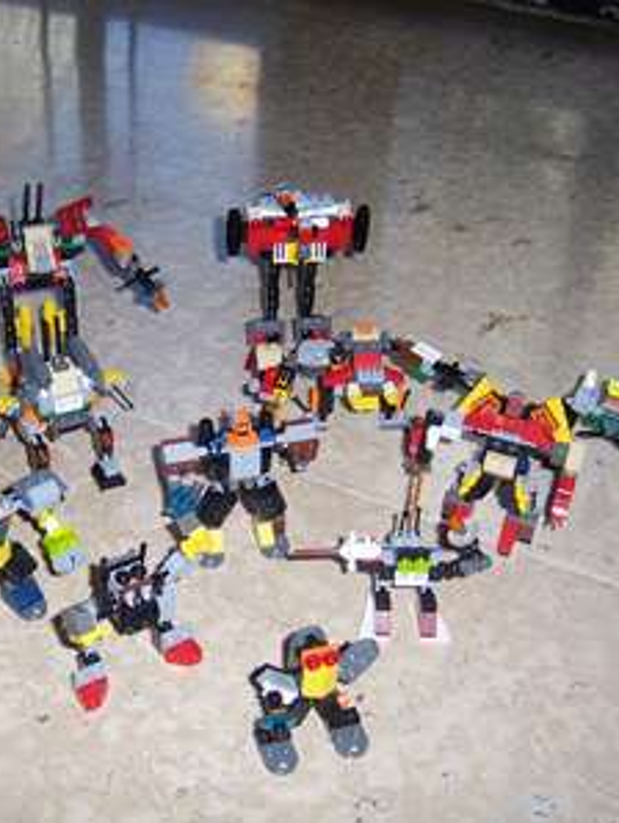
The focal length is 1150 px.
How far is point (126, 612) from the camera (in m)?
0.52
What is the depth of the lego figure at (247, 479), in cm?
59.3
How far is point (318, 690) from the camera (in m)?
0.49
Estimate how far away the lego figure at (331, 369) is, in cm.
66.1
